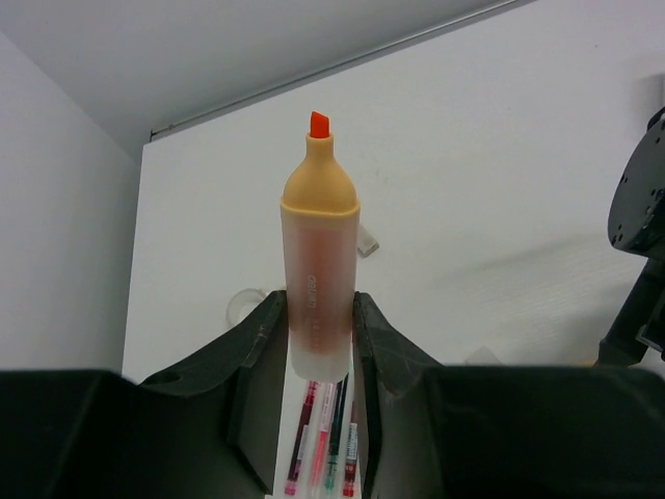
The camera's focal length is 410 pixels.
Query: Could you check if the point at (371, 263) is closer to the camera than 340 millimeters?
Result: No.
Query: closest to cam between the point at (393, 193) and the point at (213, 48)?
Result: The point at (393, 193).
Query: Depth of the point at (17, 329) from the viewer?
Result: 453 millimeters.
